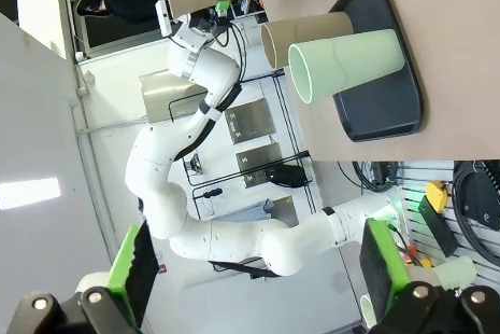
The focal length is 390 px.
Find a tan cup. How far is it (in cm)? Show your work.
Pixel: (280, 35)
Edge pixels: (264, 48), (348, 20)
Span in the image = sqrt((348 - 264)^2 + (48 - 20)^2) = 89 px
Actual span: about 16.4 cm
Depth = focal length * actual span / span in the image = 390 * 16.4 / 89 = 71.9 cm
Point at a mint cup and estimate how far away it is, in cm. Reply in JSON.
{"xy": [327, 67], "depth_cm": 51.0}
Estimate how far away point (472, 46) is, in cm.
39.3
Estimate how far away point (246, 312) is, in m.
4.000
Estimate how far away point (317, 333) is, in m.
4.012
